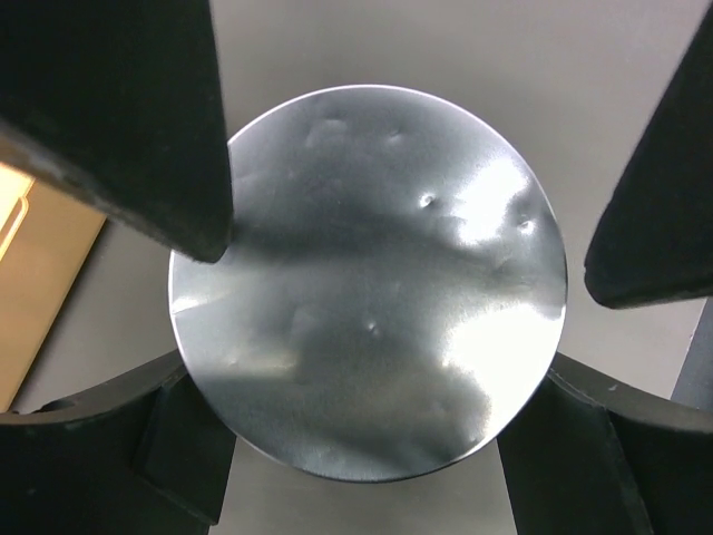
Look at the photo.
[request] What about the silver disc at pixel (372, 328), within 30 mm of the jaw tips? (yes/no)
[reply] no
